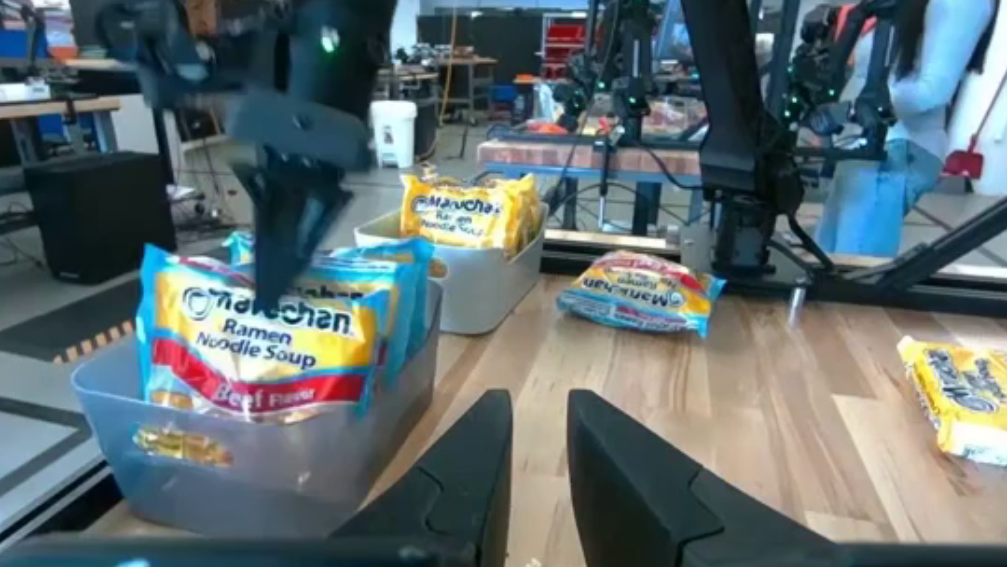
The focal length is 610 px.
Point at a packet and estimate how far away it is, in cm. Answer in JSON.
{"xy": [638, 291], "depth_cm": 54.1}
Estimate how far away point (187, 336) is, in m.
0.323
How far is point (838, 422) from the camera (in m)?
0.413
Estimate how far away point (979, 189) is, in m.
4.693
